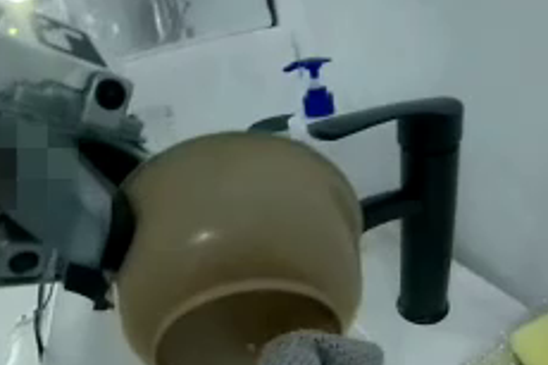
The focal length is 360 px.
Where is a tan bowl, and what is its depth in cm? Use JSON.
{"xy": [246, 244], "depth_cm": 9.9}
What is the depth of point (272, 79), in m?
0.598
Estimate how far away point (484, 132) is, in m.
0.291
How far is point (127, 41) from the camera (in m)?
0.553
